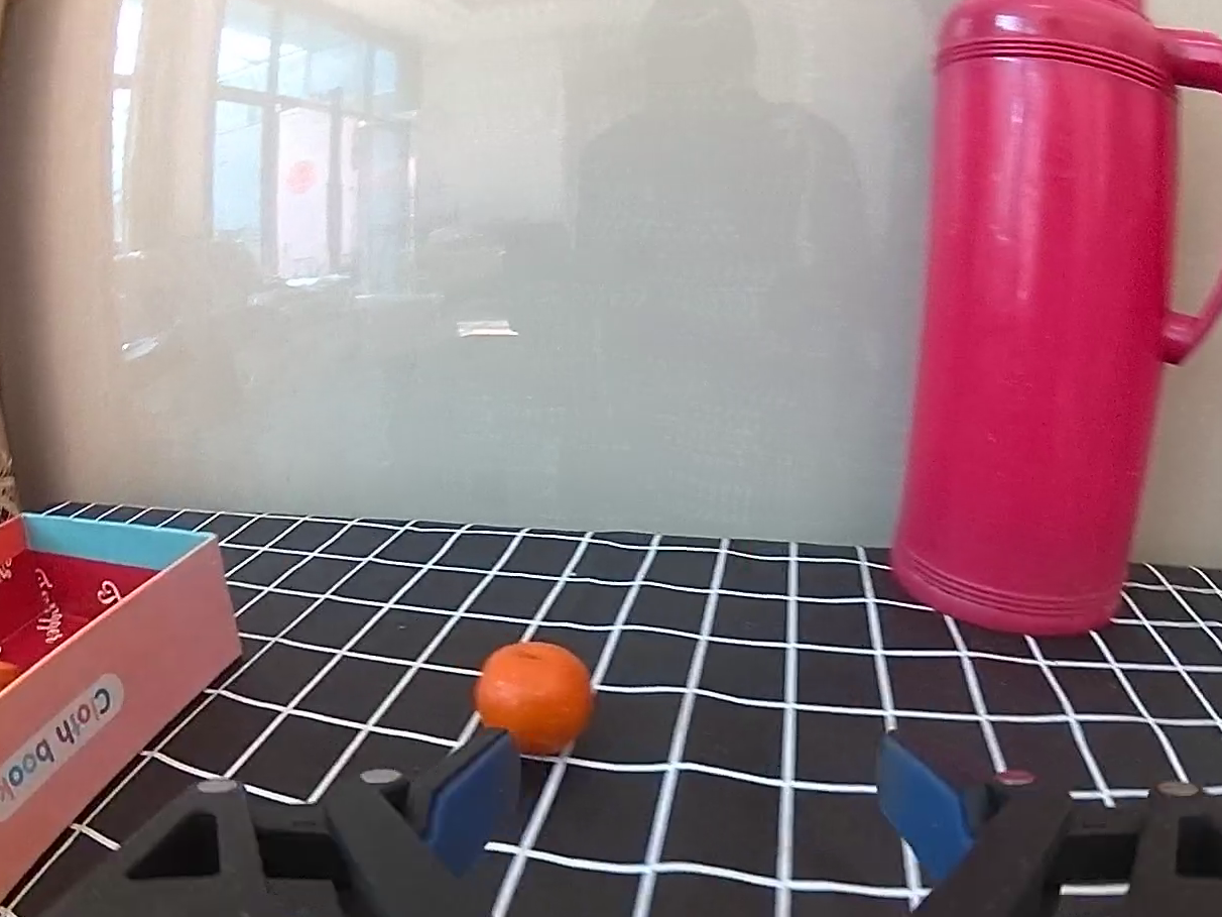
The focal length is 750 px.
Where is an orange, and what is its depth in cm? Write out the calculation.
Location: (530, 690)
Opposite edges: (488, 658), (583, 730)
Apparent size = sqrt((583 - 488)^2 + (730 - 658)^2) = 119 px
Actual size: about 4.0 cm
Depth = focal length * actual size / apparent size = 750 * 4.0 / 119 = 25.2 cm
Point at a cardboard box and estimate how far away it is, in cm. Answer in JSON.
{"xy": [116, 622], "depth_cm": 20.8}
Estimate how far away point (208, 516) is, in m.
0.448
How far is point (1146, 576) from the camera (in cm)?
40.6
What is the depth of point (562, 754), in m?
0.254
